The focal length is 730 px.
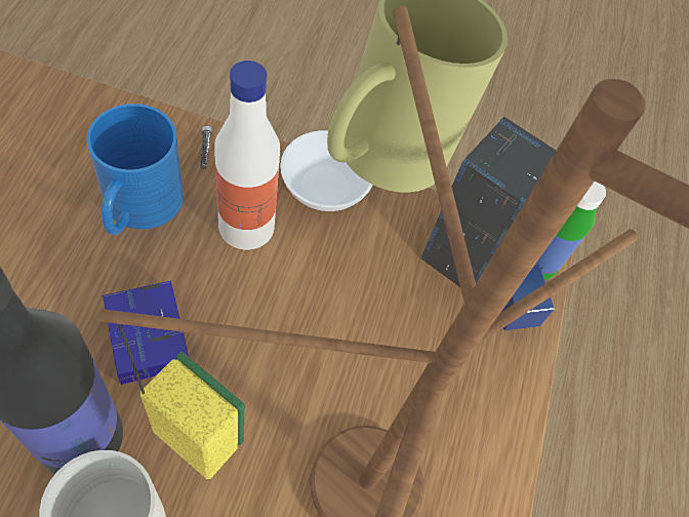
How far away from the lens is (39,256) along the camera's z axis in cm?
73.8

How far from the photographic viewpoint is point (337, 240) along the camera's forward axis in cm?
79.2

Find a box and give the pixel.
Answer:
[489, 196]

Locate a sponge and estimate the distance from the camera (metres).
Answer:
(195, 414), 0.474 metres

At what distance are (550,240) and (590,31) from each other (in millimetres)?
2136

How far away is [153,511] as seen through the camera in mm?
544

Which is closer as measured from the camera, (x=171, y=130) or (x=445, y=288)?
(x=171, y=130)

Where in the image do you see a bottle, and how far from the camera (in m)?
(247,162), 0.646 m

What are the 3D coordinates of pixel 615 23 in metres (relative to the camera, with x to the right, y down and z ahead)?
(0.831, -0.721, 2.225)

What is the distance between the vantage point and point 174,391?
0.480 meters

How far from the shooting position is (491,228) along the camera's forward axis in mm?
679

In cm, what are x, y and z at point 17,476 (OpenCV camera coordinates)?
(-28.5, 19.0, 63.2)

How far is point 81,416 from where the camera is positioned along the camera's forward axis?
0.531m

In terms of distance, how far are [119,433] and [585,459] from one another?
3.807 feet

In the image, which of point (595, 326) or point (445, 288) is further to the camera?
point (595, 326)

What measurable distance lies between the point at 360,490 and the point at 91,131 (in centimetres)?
42.3

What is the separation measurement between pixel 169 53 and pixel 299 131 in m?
0.424

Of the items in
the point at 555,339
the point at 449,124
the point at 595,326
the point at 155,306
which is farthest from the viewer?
the point at 595,326

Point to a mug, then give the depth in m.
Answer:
(135,149), 0.779 m

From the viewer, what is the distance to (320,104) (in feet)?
6.292

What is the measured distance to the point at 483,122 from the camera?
1.956m
